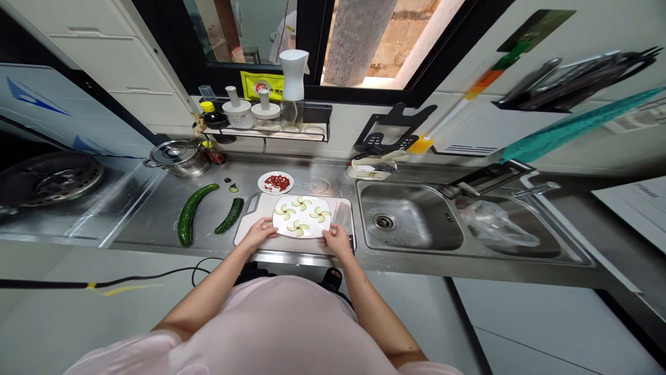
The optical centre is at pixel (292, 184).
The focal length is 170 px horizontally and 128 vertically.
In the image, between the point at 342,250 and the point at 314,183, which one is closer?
the point at 342,250

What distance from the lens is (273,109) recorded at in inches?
17.17

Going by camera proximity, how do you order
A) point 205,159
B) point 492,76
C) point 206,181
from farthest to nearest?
point 206,181 → point 205,159 → point 492,76

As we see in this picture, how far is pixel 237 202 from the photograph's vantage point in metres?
0.60

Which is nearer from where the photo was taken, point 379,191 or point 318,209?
point 318,209

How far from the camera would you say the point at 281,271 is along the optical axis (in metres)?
1.14

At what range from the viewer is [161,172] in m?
0.72

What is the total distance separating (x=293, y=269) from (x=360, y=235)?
82.0cm

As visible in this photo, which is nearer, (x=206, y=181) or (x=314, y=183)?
(x=314, y=183)

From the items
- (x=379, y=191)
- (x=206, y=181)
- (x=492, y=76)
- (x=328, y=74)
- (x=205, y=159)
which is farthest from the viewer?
(x=379, y=191)

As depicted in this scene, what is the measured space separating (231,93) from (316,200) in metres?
0.47

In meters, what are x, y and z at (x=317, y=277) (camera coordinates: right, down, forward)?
(0.177, 0.867, 1.163)

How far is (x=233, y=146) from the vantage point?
70.9 cm

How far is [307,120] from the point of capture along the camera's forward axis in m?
0.53

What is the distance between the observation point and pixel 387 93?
0.49 metres

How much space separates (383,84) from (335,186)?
20.40 inches

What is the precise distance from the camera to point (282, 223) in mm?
519

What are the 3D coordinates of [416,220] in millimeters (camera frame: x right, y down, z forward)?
(597, 234, 798)

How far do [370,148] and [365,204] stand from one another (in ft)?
1.40

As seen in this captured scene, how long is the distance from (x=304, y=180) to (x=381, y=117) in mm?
401

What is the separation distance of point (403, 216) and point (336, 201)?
439 millimetres

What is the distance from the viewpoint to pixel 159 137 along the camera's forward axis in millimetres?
682

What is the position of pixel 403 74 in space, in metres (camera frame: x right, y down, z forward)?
(0.390, -0.514, 0.585)
